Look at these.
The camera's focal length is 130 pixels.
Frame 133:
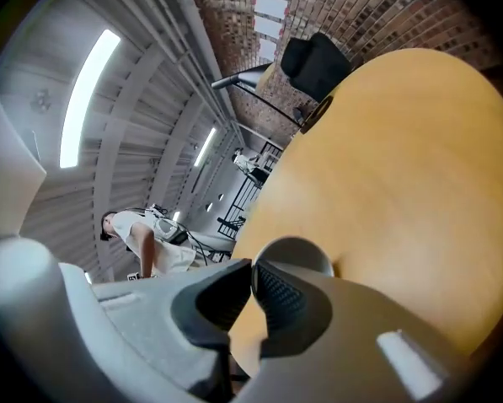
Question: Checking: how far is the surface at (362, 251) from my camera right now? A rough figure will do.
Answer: 0.1 m

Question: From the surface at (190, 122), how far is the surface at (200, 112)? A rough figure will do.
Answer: 0.3 m

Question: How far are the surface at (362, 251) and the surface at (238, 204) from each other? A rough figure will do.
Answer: 4.8 m

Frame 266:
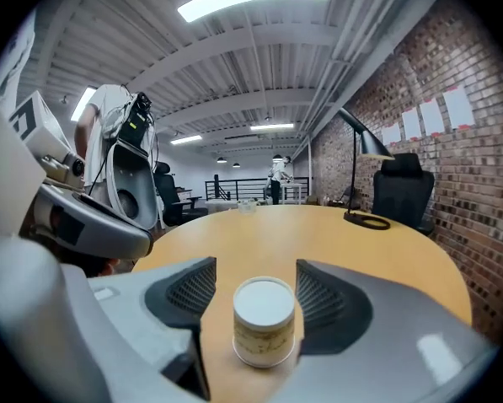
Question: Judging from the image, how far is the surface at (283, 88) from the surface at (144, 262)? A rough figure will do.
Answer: 3.5 m

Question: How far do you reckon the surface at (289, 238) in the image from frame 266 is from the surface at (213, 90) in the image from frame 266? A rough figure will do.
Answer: 3.4 m

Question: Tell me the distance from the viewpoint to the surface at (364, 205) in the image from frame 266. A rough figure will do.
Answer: 1.6 m

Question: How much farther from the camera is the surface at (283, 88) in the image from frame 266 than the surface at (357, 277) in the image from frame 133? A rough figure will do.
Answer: 2.2 m

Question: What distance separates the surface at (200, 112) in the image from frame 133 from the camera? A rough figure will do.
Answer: 2.5 m

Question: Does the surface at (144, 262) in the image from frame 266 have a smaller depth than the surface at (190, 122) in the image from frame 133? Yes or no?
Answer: yes

